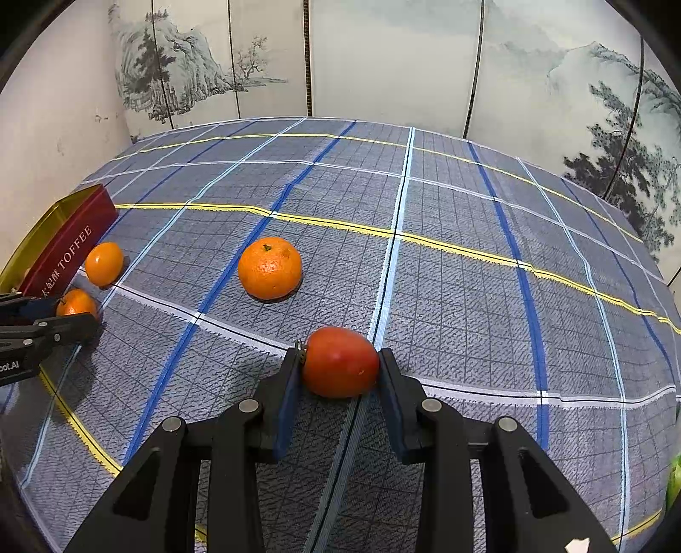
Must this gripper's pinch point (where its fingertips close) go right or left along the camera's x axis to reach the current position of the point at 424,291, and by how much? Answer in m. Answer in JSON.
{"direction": "right", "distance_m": 0.053}

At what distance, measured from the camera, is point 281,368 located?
0.318 feet

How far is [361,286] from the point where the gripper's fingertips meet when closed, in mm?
51

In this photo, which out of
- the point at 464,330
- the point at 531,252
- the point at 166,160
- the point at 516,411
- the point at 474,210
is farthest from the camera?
the point at 166,160

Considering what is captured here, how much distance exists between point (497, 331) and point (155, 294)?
0.759 ft

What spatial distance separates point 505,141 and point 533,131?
3.92 inches

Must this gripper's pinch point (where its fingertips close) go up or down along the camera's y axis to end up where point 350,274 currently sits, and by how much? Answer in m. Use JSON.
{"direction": "up", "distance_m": 0.046}

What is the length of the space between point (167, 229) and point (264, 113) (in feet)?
3.01

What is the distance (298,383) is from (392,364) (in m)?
0.04

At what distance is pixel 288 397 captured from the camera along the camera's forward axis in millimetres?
82

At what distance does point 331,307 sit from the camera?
150mm

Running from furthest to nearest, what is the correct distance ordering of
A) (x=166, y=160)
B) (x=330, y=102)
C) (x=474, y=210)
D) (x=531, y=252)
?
(x=330, y=102), (x=166, y=160), (x=474, y=210), (x=531, y=252)

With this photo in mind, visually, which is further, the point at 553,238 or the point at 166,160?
the point at 166,160

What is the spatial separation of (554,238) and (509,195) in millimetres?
80

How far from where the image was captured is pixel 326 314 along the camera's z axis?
5.80 inches

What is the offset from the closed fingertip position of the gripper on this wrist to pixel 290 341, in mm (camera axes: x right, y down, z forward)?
(-26, -8, 7)

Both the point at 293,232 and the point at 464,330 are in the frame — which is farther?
the point at 293,232

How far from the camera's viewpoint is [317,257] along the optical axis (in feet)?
0.58

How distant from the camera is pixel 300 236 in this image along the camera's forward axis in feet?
0.63

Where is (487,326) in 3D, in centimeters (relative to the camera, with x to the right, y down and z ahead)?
(9.0, 2.3, 14.0)

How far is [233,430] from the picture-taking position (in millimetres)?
64

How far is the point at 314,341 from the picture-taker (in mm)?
108

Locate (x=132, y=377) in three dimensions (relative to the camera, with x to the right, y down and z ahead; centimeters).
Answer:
(-12.4, 5.4, 11.5)

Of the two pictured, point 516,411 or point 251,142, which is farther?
point 251,142

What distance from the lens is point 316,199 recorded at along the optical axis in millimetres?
225

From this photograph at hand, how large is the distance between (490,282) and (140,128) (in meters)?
1.93

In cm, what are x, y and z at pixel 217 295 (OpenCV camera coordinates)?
(-7.8, 0.4, 15.5)
